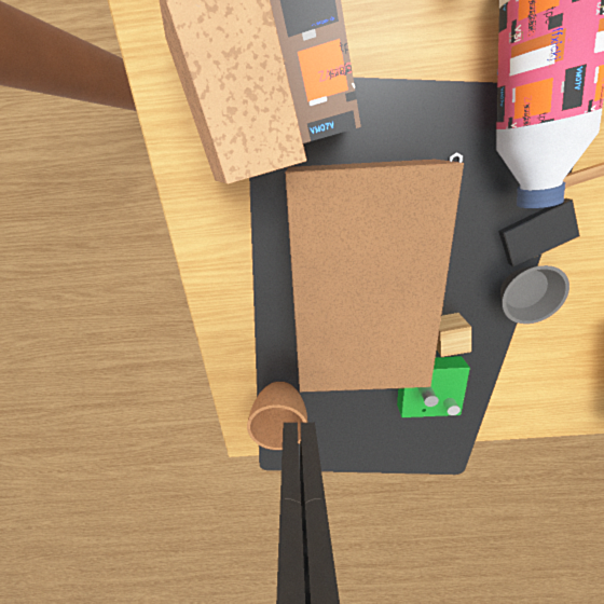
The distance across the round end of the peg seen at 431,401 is 1.3 cm.
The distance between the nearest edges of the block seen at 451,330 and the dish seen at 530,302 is 3.4 cm.
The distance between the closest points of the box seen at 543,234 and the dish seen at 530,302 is 0.6 cm.
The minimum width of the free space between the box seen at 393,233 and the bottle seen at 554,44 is 3.8 cm.
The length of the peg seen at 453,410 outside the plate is 1.2 cm.
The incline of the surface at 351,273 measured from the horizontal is 0°.
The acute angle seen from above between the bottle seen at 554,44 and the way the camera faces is 13°.
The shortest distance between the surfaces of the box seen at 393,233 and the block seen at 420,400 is 0.8 cm.
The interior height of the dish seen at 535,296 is 1.5 cm.
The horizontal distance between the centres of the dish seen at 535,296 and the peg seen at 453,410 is 13.8 cm.
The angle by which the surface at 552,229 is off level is 0°.
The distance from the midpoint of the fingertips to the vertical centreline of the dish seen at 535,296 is 21.6 cm.
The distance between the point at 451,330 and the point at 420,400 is 9.3 cm.
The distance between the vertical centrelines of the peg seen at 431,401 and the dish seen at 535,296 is 13.5 cm.
